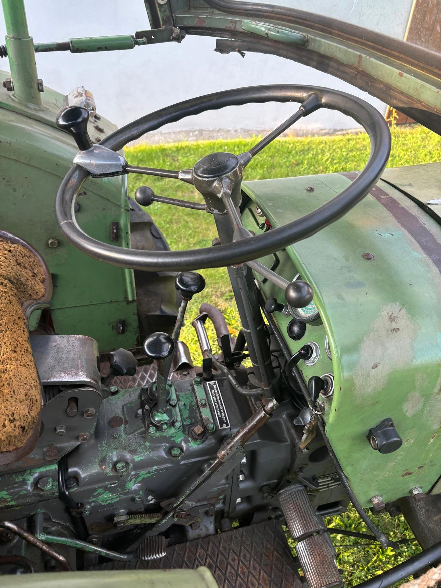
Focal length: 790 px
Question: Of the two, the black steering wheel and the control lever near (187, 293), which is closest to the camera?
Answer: the black steering wheel

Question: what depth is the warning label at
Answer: around 1.313m

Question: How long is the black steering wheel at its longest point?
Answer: around 0.449m

